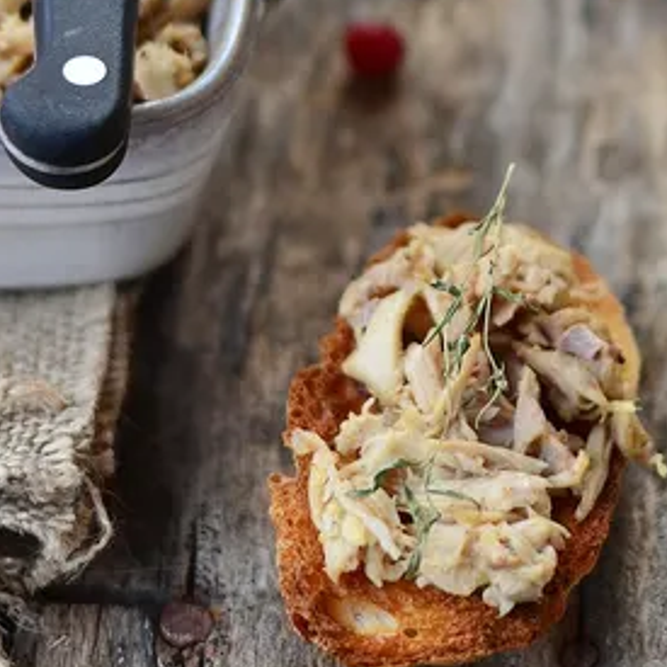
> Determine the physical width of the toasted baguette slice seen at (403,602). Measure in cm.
5.8
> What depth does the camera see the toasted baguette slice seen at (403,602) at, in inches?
19.8
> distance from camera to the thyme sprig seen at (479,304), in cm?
52.4
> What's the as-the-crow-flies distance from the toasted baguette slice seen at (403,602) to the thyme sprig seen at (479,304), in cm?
5.7
